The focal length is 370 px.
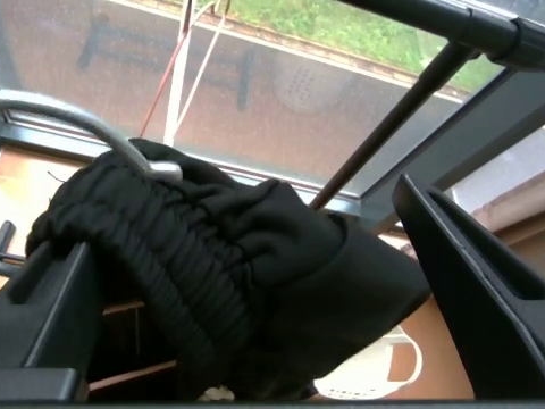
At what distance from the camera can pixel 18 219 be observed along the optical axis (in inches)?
46.92

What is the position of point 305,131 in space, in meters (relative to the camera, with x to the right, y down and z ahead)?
(0.121, -0.273, 1.391)

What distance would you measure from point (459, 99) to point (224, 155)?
0.88 metres

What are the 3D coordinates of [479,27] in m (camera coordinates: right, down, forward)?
(0.147, -0.126, 0.276)

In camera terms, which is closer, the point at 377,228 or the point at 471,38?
the point at 471,38

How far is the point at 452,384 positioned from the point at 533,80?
42.74 inches

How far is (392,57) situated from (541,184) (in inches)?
22.13

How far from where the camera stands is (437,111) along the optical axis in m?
1.26

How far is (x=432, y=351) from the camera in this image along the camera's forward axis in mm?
1450

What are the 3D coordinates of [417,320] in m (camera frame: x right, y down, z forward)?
(0.565, 0.459, 1.500)

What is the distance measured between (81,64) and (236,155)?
0.68 m

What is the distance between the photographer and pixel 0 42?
1030mm

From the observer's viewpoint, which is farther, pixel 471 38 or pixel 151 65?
pixel 151 65

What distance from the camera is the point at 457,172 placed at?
122.4 cm

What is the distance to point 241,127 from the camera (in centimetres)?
141.3

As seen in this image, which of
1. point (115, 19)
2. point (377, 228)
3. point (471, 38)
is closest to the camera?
point (471, 38)

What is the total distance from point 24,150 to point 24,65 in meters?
0.35

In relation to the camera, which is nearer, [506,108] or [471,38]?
[471,38]

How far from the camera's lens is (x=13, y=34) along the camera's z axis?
1004mm

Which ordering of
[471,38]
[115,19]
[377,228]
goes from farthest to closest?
[377,228] > [115,19] > [471,38]

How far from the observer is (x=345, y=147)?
4.854ft

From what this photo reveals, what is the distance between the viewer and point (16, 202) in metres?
1.21

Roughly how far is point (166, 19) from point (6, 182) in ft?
2.74
